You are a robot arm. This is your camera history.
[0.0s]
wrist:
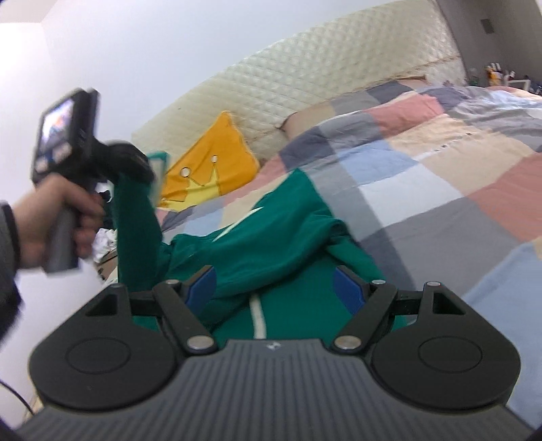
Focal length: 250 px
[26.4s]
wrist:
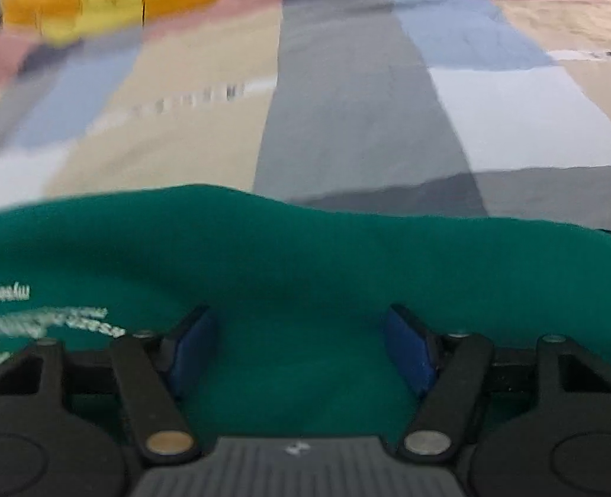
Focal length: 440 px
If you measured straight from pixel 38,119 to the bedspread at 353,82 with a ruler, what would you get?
448 mm.

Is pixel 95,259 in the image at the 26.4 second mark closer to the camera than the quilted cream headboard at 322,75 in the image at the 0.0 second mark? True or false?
True.

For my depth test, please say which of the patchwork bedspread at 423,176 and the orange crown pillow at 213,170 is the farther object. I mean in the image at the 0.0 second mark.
The orange crown pillow.

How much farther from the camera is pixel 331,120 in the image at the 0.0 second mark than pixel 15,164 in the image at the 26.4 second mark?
318 mm.

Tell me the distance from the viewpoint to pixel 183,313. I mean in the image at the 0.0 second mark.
69 mm.

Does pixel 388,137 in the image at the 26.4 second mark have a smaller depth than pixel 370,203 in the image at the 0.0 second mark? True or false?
True.

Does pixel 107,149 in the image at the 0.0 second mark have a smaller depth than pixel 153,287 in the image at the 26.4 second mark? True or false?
False.

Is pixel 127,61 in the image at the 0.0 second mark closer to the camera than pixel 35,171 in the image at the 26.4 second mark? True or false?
False.

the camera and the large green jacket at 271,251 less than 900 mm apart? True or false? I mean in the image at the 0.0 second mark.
True.

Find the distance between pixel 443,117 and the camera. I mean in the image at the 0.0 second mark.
602 mm.

